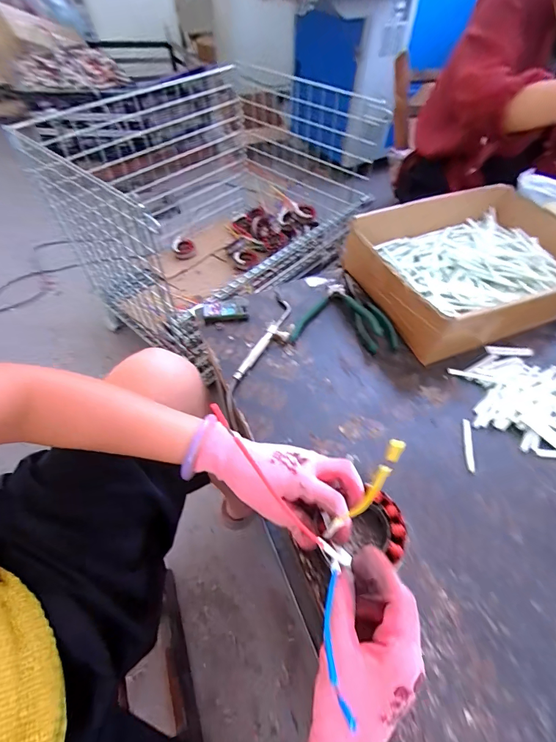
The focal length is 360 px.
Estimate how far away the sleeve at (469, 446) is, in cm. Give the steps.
Opposite edges: (465, 419), (470, 473)
Real size ≈ 6.5 cm
Apparent size = sqrt((470 - 465)^2 + (473 - 419)^2) = 54 px
Distance = focal length * real size / apparent size = 360 * 6.5 / 54 = 43.3 cm
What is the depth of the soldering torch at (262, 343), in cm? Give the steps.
Opposite edges: (285, 300), (228, 407)
Real size ≈ 17.1 cm
Apparent size = sqrt((285 - 228)^2 + (407 - 300)^2) = 121 px
Distance = focal length * real size / apparent size = 360 * 17.1 / 121 = 50.9 cm
